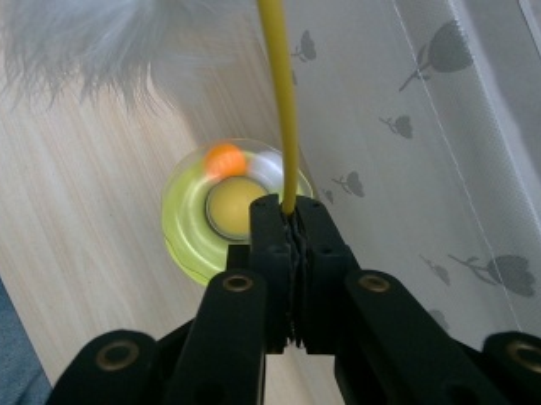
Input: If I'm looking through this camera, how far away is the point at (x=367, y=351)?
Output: 0.063 meters.
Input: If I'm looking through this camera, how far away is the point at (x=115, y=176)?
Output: 0.295 meters.
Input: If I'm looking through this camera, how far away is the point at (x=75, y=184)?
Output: 0.288 meters.
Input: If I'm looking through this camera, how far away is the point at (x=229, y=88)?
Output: 0.318 meters.
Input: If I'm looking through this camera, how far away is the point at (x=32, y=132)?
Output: 0.282 meters.
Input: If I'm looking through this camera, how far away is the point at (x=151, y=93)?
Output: 0.303 meters.
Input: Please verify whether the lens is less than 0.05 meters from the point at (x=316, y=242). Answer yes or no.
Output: No.
